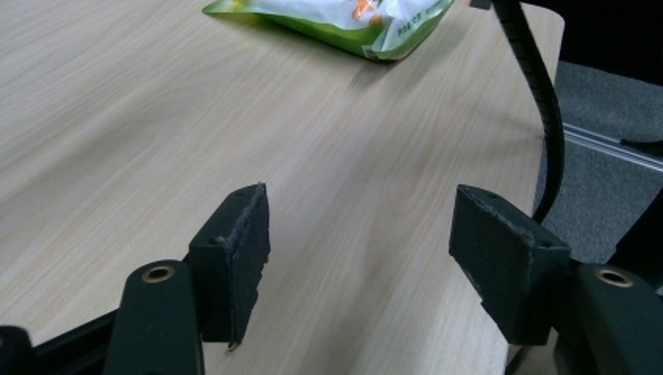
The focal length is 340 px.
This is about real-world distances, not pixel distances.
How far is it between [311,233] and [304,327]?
49 mm

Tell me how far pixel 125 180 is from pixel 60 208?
0.117ft

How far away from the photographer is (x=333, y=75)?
26.8 centimetres

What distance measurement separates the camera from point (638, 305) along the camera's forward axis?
0.189ft

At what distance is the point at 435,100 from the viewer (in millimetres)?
254

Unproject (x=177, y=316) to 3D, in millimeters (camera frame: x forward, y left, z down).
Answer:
(57, 26, 22)

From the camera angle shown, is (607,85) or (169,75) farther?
(607,85)

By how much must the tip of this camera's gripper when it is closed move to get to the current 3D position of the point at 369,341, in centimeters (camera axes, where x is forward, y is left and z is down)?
(3.9, -0.8, 6.2)

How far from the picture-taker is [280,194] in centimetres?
19.9

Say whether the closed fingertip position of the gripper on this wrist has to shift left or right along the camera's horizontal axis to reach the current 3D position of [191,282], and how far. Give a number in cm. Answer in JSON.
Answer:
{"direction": "left", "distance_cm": 3.7}

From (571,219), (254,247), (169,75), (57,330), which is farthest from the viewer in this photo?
(571,219)

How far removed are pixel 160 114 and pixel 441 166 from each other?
0.636 feet

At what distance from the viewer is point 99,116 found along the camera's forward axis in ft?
0.76

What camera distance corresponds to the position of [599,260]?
876 mm

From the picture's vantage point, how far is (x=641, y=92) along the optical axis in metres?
1.30

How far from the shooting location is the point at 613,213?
96.1 centimetres

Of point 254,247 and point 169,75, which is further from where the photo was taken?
point 169,75

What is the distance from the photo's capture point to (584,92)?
4.232 ft

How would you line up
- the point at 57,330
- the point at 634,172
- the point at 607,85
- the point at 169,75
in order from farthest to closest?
the point at 607,85, the point at 634,172, the point at 169,75, the point at 57,330

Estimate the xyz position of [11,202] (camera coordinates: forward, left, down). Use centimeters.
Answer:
(18.9, 18.0, 0.8)

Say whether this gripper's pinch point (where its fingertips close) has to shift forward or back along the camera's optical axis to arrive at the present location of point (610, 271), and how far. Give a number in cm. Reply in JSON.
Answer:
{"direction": "back", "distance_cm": 4.7}

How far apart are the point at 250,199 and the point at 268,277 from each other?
89mm

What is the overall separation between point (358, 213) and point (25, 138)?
220mm

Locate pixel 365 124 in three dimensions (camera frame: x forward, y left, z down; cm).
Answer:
(23.6, -2.3, -4.4)

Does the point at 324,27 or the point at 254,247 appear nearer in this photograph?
the point at 254,247

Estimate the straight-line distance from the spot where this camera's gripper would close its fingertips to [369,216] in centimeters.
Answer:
7.9

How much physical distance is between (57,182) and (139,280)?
0.18m
